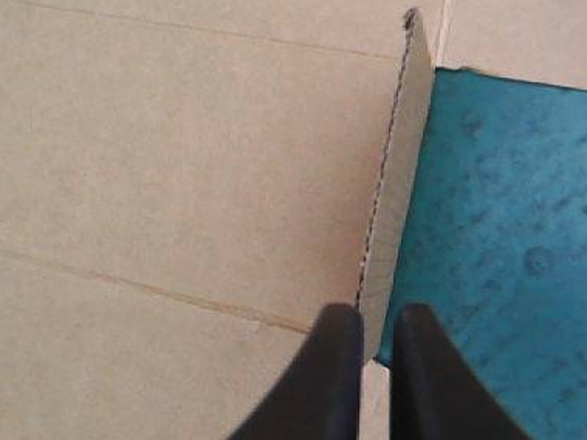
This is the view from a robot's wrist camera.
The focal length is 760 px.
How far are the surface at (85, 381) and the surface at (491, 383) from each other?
14.6 cm

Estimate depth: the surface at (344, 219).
26.4 cm

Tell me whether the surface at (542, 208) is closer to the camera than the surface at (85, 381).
Yes

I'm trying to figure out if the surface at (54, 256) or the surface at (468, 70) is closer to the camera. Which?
The surface at (468, 70)

